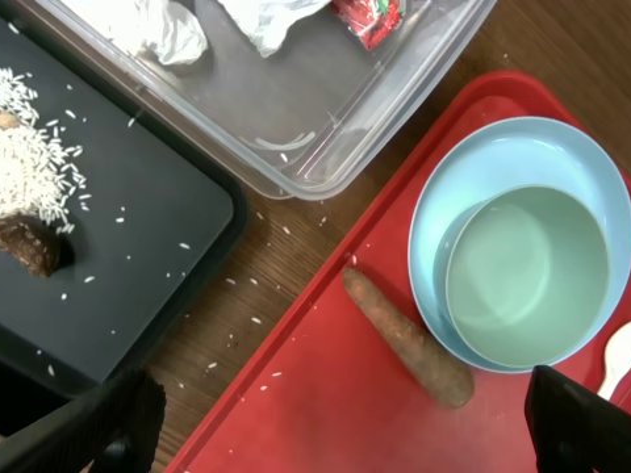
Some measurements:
the point at (597, 272) z-depth (cm): 28.6
the point at (370, 283) z-depth (cm): 29.1
the point at (362, 251) depth (from camera) (cm): 29.8
